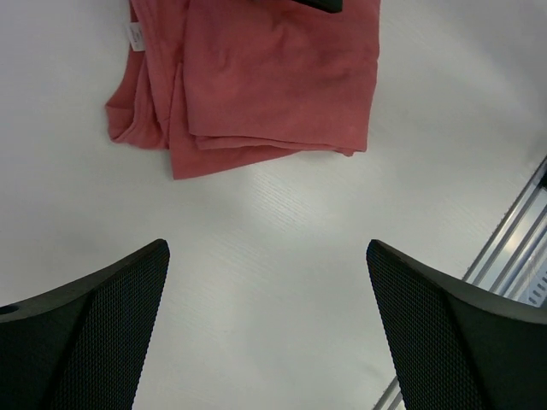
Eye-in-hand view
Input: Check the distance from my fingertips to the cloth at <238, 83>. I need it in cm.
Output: Around 19.6cm, I'd say.
